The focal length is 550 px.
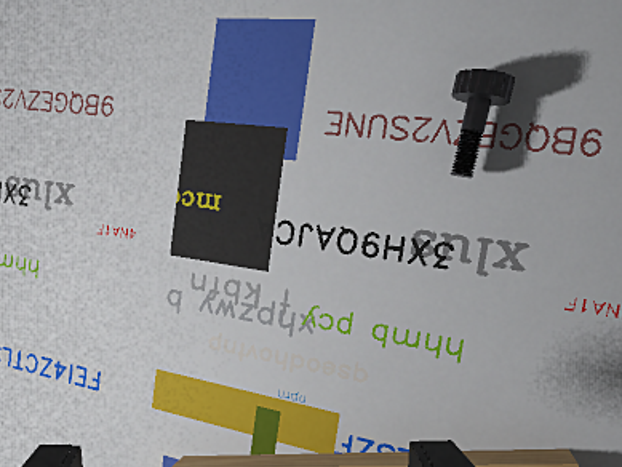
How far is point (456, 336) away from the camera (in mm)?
218

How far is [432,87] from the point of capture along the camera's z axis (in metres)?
0.219

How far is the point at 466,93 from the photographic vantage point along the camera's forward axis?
20.1 centimetres

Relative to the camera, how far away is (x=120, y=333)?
245 mm

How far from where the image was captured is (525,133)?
213 mm

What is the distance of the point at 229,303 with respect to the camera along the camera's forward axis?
0.235m

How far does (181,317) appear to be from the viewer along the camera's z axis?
240 mm

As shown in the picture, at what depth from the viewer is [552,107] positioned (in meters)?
0.212

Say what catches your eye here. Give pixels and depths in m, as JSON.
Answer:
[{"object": "bolt", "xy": [478, 99], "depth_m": 0.203}]
